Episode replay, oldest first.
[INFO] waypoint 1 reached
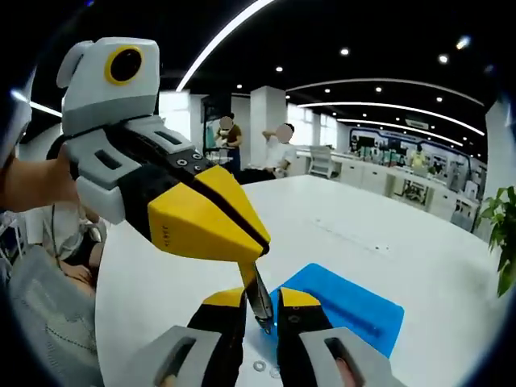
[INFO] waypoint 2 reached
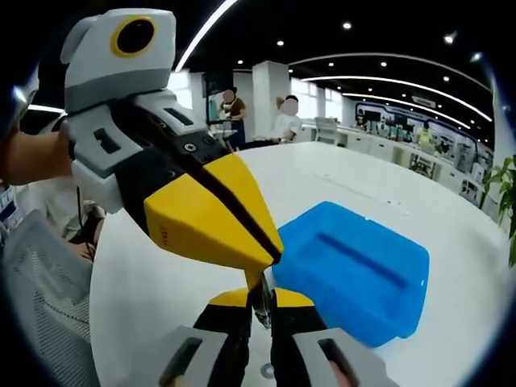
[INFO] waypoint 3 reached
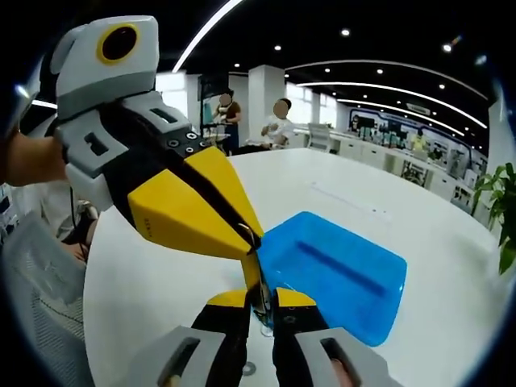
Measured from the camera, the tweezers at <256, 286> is eight centimetres away.
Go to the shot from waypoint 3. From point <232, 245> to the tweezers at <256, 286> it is four centimetres.
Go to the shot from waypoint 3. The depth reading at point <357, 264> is nineteen centimetres.
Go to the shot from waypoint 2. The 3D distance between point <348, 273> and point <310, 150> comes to seventy-one centimetres.
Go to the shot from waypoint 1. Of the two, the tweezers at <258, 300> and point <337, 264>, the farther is point <337, 264>.
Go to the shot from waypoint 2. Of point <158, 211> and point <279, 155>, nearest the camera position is point <158, 211>.
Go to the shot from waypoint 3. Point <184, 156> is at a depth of six centimetres.
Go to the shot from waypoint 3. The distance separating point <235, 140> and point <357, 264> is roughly two hundred fifty-four centimetres.
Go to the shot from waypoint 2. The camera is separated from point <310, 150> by seventy-eight centimetres.
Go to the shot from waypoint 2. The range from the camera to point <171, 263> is twenty centimetres.
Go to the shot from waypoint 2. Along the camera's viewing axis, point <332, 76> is three hundred fifty-two centimetres out.
